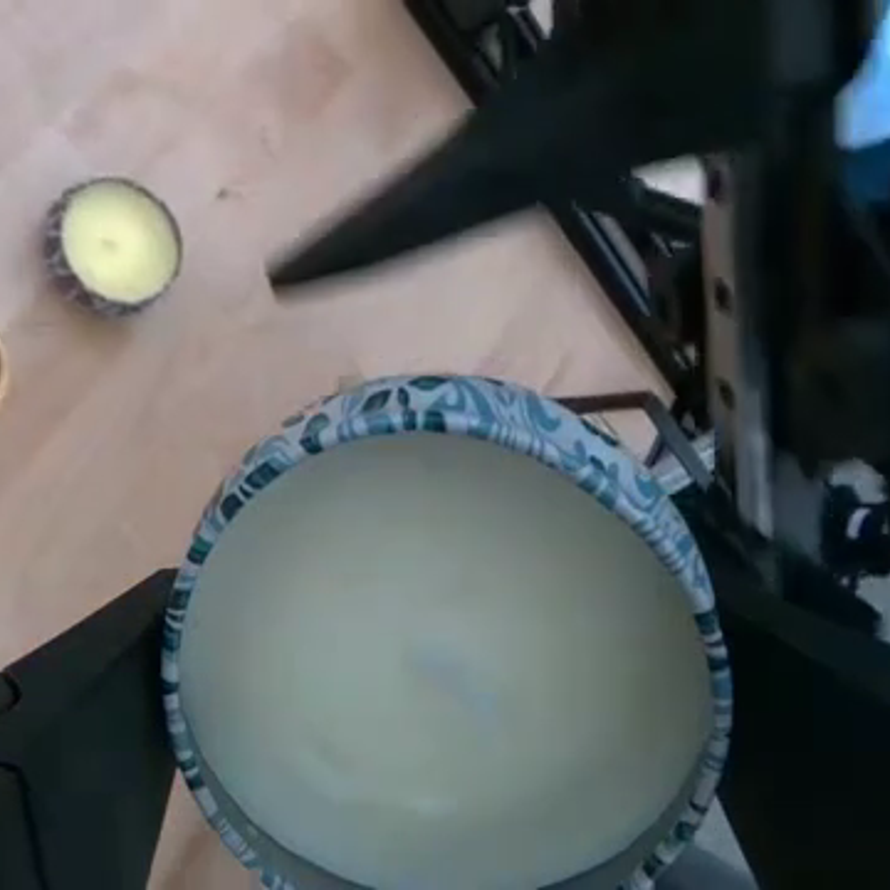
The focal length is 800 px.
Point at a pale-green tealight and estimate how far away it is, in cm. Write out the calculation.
Position in the image: (117, 243)
Edge pixels: (62, 194), (162, 294)
Span in the image = sqrt((162 - 62)**2 + (294 - 194)**2) = 141 px
True span ~ 6.1 cm
Depth = focal length * true span / span in the image = 800 * 6.1 / 141 = 34.6 cm
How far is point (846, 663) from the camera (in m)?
0.07
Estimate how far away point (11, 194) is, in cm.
37.1
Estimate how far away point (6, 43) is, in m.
0.37
